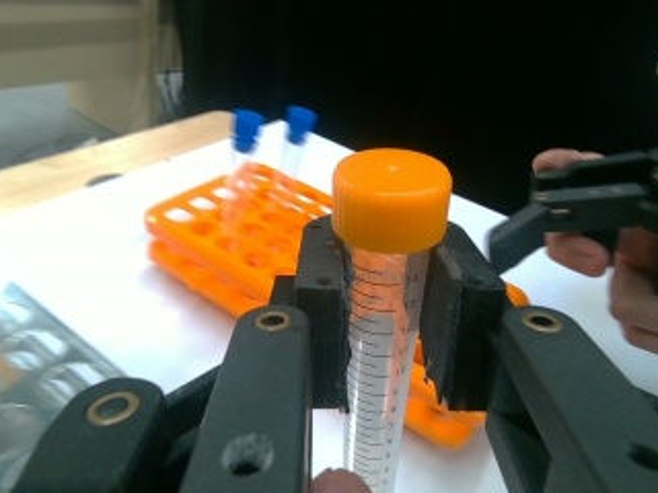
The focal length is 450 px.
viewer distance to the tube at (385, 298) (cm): 9.2
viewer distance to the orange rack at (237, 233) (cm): 29.0
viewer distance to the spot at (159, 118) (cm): 175.8
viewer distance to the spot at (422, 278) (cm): 9.2
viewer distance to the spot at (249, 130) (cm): 24.6
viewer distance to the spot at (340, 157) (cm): 53.8
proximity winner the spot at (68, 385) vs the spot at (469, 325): spot at (469, 325)
